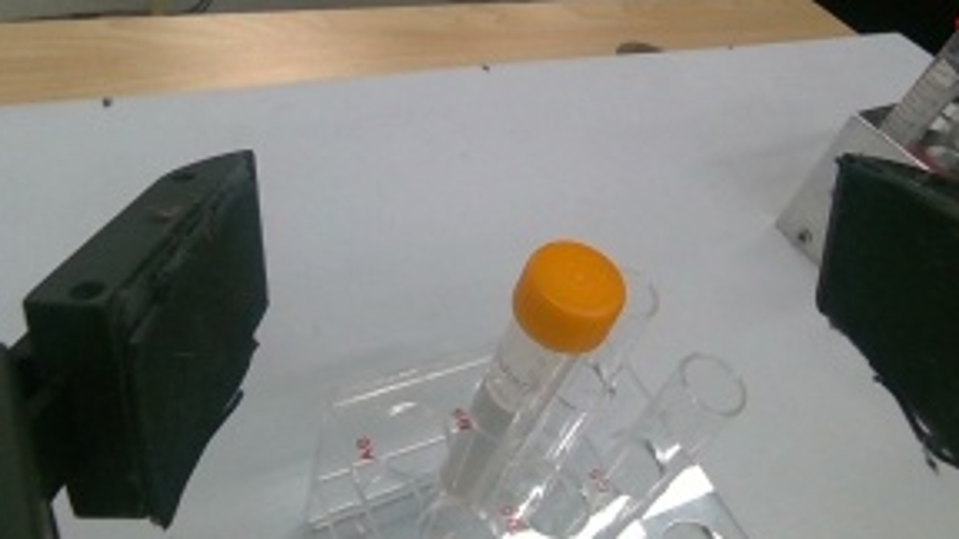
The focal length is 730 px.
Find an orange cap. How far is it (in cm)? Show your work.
Location: (571, 291)
Edge pixels: (545, 343), (592, 250)
Size in the image = sqrt((592 - 545)**2 + (343 - 250)**2) = 104 px
Actual size ~ 2.1 cm
Distance from the camera = focal length * actual size / size in the image = 730 * 2.1 / 104 = 14.7 cm
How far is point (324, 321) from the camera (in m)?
0.266
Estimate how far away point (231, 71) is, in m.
0.400
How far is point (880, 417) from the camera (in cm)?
29.0
